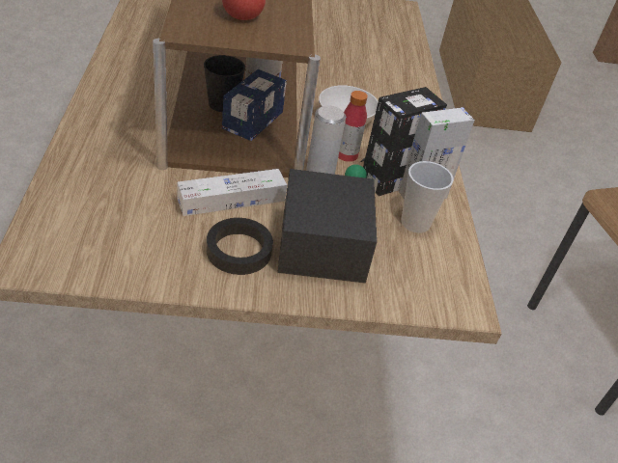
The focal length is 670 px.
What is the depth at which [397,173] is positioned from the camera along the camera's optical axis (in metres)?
1.196

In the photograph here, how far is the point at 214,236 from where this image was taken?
41.40 inches

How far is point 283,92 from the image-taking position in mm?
1309

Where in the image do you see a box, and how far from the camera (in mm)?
(439, 140), 1119 mm

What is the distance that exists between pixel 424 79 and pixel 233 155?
21.77 inches

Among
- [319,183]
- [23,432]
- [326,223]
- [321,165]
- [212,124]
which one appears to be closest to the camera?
[326,223]

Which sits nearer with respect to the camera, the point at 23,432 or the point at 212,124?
the point at 212,124

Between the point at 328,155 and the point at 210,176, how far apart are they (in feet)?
0.703

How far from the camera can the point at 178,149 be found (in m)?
1.219

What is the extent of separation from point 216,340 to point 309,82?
3.279 feet

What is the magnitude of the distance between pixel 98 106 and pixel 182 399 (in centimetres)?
80.0

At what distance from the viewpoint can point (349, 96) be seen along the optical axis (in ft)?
4.594

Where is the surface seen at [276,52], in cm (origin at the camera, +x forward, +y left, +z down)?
(105.1, 5.1, -28.0)

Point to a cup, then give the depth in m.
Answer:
[423,197], 1.091 m

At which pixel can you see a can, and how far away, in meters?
(325, 139), 1.154 meters

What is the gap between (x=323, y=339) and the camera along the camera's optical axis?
1925mm

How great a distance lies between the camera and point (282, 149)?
1259 millimetres

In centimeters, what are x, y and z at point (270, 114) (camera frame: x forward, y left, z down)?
(129.8, 7.4, -22.7)

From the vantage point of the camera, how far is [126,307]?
3.220ft

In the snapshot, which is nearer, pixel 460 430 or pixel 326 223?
pixel 326 223
